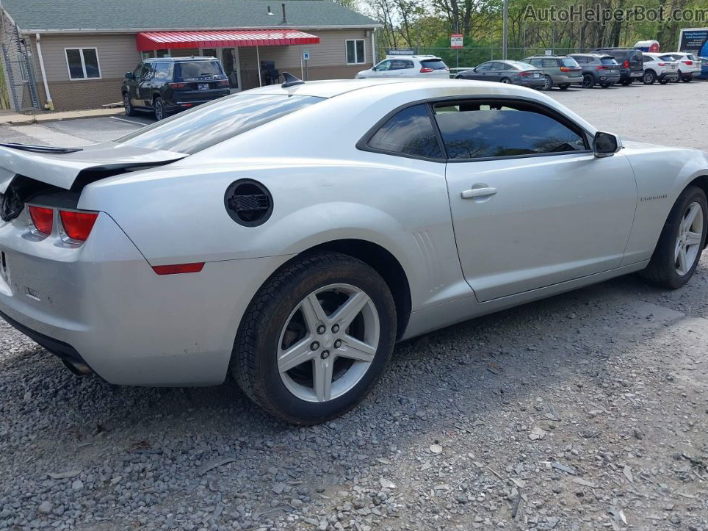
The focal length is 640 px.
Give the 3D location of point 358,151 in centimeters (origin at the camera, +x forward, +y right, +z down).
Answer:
(302, 2, -54)

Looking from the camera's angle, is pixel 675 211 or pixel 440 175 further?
pixel 675 211

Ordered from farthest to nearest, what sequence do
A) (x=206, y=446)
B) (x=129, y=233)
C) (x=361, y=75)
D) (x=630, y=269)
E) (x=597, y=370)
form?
1. (x=361, y=75)
2. (x=630, y=269)
3. (x=597, y=370)
4. (x=206, y=446)
5. (x=129, y=233)

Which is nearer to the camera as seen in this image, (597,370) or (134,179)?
(134,179)

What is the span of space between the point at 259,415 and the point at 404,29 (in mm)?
56635

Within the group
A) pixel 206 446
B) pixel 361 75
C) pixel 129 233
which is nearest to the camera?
pixel 129 233

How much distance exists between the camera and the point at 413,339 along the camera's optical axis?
385 centimetres

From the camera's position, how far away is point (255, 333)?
2630 millimetres

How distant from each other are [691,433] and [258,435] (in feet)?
6.36

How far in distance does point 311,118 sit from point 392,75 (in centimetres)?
2448

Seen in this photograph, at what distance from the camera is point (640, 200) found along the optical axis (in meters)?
4.11

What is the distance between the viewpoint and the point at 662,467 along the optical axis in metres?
2.64

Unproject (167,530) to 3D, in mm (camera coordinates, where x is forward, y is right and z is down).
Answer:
(2296, -661, 938)

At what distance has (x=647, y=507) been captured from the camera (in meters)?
2.42

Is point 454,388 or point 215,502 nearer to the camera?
point 215,502

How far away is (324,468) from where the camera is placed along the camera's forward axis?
8.71ft

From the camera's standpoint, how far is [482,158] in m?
3.45

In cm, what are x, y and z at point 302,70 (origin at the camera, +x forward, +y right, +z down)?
(3310, -267, -1011)

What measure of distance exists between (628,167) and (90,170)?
10.4 ft

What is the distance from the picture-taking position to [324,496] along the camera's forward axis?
8.17ft

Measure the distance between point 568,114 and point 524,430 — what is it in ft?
6.63

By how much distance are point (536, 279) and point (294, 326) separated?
1.54 metres

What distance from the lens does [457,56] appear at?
1431 inches
